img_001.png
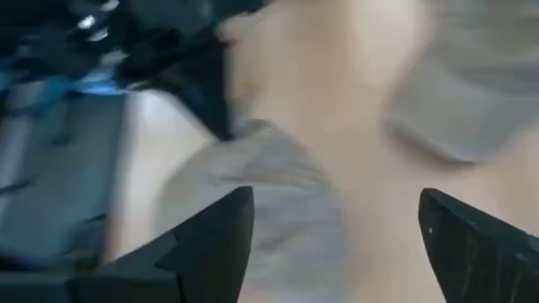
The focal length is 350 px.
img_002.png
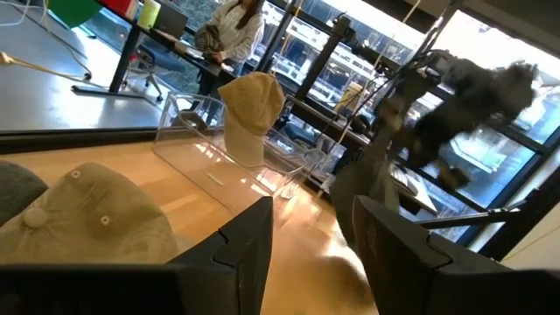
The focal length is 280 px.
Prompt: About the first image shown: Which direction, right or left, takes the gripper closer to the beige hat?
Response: right

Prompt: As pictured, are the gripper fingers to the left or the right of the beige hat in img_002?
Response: right

